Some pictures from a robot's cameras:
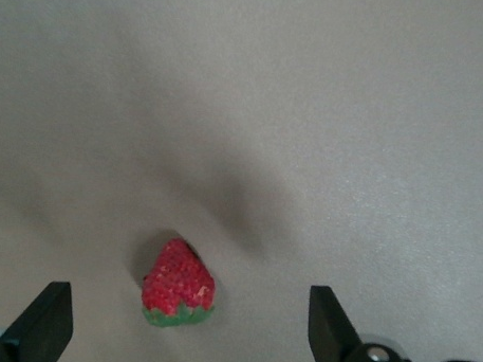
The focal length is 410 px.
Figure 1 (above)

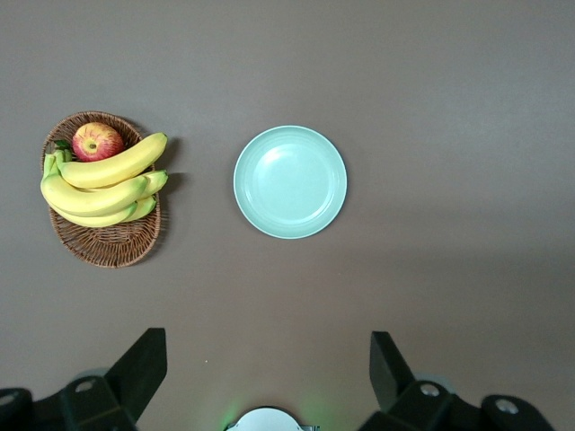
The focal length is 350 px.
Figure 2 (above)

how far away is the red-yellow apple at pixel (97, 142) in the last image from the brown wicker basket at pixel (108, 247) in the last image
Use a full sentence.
The distance separating the brown wicker basket at pixel (108, 247) in the last image and the red-yellow apple at pixel (97, 142) in the last image is roughly 205 millimetres.
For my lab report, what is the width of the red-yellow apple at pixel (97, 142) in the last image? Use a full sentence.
Width-wise, the red-yellow apple at pixel (97, 142) in the last image comes in at 74 millimetres.
